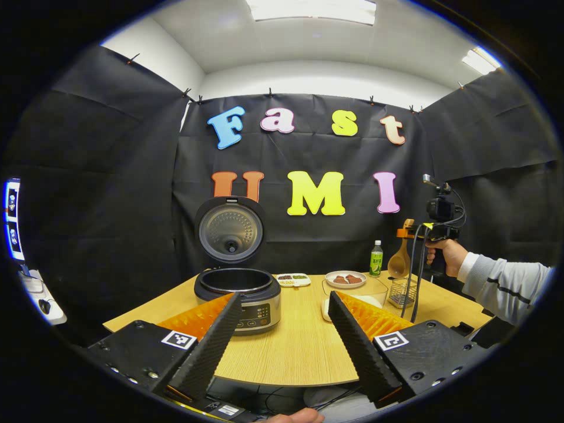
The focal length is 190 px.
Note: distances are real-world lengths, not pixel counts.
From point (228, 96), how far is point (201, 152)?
2.334 ft

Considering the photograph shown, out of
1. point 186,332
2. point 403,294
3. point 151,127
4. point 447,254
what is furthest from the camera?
point 151,127

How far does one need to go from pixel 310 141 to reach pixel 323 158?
160 millimetres

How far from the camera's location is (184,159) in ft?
3.659

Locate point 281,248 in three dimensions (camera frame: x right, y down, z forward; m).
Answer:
(-0.003, 0.256, 1.109)

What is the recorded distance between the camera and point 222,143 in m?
1.164

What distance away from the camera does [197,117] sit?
115.9cm

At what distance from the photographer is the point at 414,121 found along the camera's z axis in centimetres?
111.9

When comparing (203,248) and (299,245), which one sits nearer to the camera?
(203,248)

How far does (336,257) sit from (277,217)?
46.9 cm

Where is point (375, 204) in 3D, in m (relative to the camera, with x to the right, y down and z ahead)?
(0.609, -0.056, 1.112)

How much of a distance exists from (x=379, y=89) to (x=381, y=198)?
4.156 ft

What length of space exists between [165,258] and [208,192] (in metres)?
0.554

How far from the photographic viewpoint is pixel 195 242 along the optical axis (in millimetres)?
1106

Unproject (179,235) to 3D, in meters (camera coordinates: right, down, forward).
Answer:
(-0.678, 0.179, 1.094)

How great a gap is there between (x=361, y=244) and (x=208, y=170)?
1.128m

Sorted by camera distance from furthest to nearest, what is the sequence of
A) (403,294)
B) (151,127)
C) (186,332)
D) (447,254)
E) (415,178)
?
1. (415,178)
2. (151,127)
3. (403,294)
4. (447,254)
5. (186,332)

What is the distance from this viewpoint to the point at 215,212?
0.551 meters

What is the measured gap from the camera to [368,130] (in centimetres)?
115.2

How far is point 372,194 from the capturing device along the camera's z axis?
111.9cm

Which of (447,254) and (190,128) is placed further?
(190,128)

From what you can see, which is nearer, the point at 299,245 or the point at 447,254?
the point at 447,254

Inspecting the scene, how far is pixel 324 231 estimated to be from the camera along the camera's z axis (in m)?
1.115
